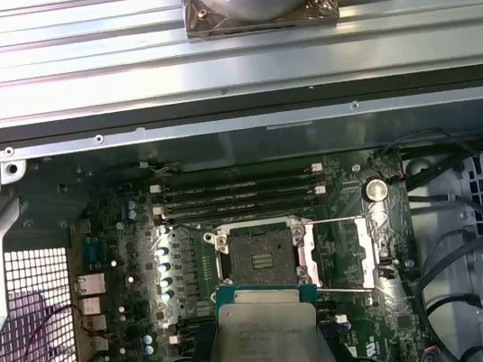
Query: Tell me if the round coin battery would slide into a 9.6 millimeters opening without touching the sides. Write 1 for yes and 0 for no.
Result: 0
Query: Could you work out the distance between the round coin battery seen at column 375, row 189 and the cpu cover seen at column 348, row 253 (mm)?
Result: about 64 millimeters
Query: How far is the green motherboard from me, looking through this camera (mm)?
Result: about 335 millimeters
